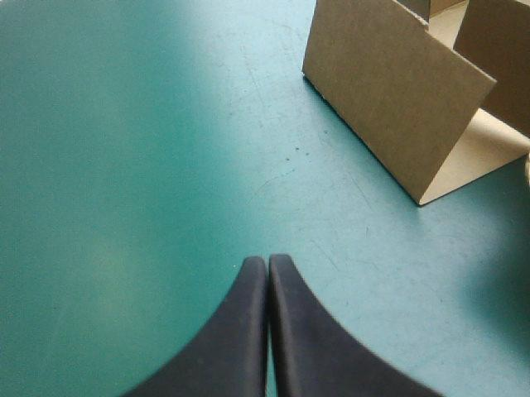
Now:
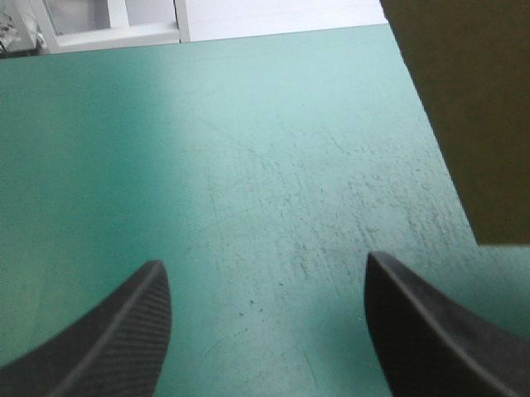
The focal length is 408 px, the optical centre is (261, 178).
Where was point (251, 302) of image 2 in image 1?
[296, 149]
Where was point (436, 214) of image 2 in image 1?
hidden
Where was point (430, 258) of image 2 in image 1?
hidden
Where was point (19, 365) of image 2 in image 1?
on the gripper
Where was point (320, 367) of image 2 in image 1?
[371, 193]
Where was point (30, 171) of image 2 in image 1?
[77, 70]
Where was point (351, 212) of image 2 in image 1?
hidden
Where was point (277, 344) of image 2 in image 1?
[326, 178]
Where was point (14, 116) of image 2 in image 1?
[58, 31]
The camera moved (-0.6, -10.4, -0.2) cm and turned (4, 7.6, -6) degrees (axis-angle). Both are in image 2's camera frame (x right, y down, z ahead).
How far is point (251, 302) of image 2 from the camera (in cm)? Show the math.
In image 1: (296, 149)
Lens distortion: small
With the camera's turn undone = (296, 149) rotated by (-4, -7.6, 6) degrees = (243, 179)
Disparity in y = 179 − 302 = -123 px
Pixels from centre = 179 − 178 = 1 px
Depth = (focal length × move down − pixels from centre × move ahead) / disparity = (408 × (-10.4) − 1 × (-0.2)) / (-123) = (-4243.2 − (-0.2)) / (-123) = -4243 / (-123) = 34.5 cm
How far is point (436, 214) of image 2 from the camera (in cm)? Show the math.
In image 1: hidden, so can't triangulate
Estimated depth ≈ 41.2 cm
